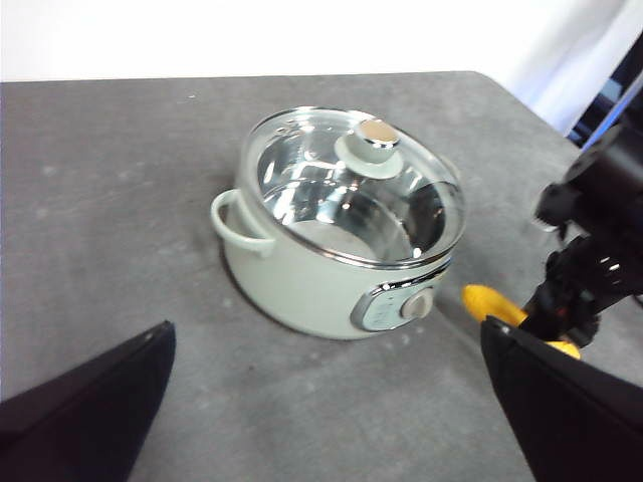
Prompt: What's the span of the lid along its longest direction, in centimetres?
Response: In real life, the lid is about 23.1 cm long.

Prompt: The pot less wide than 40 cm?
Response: yes

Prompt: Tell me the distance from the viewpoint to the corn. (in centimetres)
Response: The corn is at a depth of 49.7 cm.

